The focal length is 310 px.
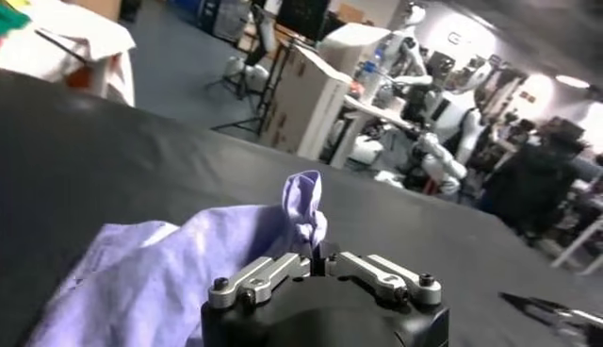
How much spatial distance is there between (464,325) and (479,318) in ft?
0.15

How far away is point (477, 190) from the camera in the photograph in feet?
13.65

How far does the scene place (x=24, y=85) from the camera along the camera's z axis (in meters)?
0.48

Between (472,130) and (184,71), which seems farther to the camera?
(184,71)

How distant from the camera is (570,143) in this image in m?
2.70

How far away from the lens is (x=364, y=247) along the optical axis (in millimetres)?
494

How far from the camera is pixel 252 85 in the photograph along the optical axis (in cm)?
364.8

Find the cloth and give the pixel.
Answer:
[259,228]

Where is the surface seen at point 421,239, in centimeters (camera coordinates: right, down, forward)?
(23.2, 12.7, 59.7)

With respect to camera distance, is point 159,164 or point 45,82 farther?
point 45,82

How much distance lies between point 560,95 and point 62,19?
7.23m

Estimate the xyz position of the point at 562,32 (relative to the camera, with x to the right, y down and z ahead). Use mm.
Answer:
(4519, -2456, 5331)

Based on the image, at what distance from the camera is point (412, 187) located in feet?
7.72

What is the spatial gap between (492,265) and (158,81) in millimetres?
2988

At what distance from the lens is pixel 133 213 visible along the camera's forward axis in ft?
1.17

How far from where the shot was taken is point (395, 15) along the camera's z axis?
6.20 meters

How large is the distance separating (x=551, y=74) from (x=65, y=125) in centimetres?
726.4
